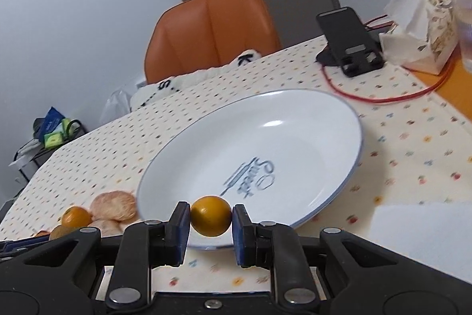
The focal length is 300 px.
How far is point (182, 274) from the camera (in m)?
0.22
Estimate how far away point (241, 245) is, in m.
0.10
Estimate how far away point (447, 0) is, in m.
0.27
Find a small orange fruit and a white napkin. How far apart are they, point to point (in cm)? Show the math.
Small orange fruit: pixel (211, 216), depth ≈ 13.7 cm
White napkin: pixel (444, 230), depth ≈ 13.1 cm
Gap in the image plane ≈ 13.9 cm
Depth gap = 13.7 − 13.1 = 0.6 cm
Total distance = √(gap in the image plane² + depth gap²) = √(13.9² + 0.6²) = 13.9 cm
